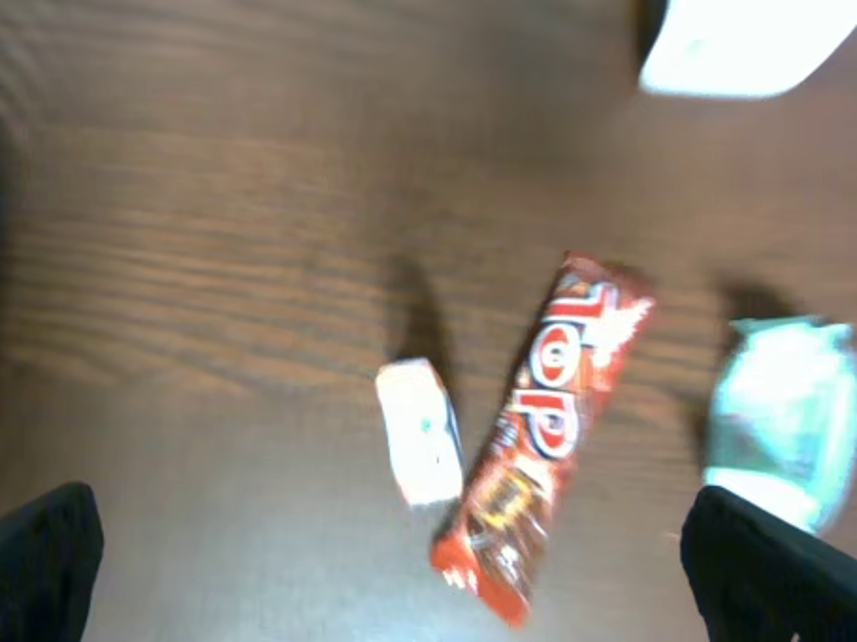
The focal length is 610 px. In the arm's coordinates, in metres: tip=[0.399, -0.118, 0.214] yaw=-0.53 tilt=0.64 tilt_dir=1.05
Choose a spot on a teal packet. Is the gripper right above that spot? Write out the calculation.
Teal packet: pixel (790, 396)
Spot straight below the gripper: (386, 458)
Error right in the image ≈ 0.180 m
Error up in the image ≈ 0.028 m
Image right, in the arm's axes = (cos(yaw), sin(yaw)) = (cos(-0.53), sin(-0.53)) = (0.863, -0.506)
Image up, in the arm's axes = (-sin(yaw), cos(yaw)) = (0.506, 0.863)
Move = error right × image right + error up × image up = 0.180 × (0.863, -0.506) + 0.028 × (0.506, 0.863) = (0.170, -0.067) m
Target = tip + move = (0.399, -0.118) + (0.170, -0.067) = (0.569, -0.185) m
Distance to move = √(0.170² + (-0.067)²) = 0.183 m
Lined up (within 0.02 m)? 0.183 ≥ 0.02, so no
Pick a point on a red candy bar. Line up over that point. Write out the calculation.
Red candy bar: pixel (488, 548)
Spot straight below the gripper: (386, 458)
Error right in the image ≈ 0.048 m
Error up in the image ≈ -0.043 m
Image right, in the arm's axes = (cos(yaw), sin(yaw)) = (cos(-0.53), sin(-0.53)) = (0.863, -0.506)
Image up, in the arm's axes = (-sin(yaw), cos(yaw)) = (0.506, 0.863)
Move = error right × image right + error up × image up = 0.048 × (0.863, -0.506) + (-0.043) × (0.506, 0.863) = (0.020, -0.061) m
Target = tip + move = (0.399, -0.118) + (0.020, -0.061) = (0.419, -0.179) m
Distance to move = √(0.020² + (-0.061)²) = 0.064 m
Lined up to begin with (within 0.02 m)? 0.064 ≥ 0.02, so no
